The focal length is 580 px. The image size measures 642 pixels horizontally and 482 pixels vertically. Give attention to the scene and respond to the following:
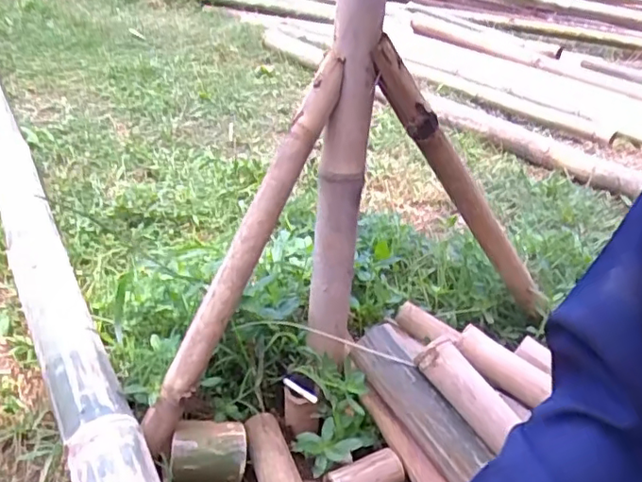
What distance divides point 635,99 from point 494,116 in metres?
0.519

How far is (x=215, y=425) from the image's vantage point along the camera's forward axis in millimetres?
733

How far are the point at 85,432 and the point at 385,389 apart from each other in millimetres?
377

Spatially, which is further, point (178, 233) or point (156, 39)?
point (156, 39)

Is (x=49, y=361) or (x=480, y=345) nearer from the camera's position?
(x=49, y=361)

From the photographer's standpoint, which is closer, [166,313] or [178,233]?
[166,313]

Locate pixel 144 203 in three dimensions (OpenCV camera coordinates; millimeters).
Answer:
(-329, -70, 1085)

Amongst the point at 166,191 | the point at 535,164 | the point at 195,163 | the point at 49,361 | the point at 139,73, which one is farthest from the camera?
the point at 139,73

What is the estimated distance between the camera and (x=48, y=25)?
2.134m

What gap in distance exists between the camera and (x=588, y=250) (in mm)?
1181

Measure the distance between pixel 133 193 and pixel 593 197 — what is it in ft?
3.564

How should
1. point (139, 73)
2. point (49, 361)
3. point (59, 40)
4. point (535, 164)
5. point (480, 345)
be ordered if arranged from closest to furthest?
1. point (49, 361)
2. point (480, 345)
3. point (535, 164)
4. point (139, 73)
5. point (59, 40)

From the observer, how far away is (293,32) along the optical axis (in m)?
2.332

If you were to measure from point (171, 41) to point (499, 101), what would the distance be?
3.827ft

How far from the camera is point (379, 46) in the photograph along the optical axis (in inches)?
24.99

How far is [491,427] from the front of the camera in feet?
2.335

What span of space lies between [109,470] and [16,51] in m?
1.651

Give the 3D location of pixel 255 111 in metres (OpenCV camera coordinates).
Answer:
(-0.188, -0.370, 1.666)

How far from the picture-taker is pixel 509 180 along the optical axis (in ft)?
4.782

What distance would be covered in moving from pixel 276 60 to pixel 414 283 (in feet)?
4.275

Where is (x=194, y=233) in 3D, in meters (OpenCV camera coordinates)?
(-0.240, -0.013, 1.097)

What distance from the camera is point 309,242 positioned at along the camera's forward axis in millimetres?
815

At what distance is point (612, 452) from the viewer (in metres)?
0.314
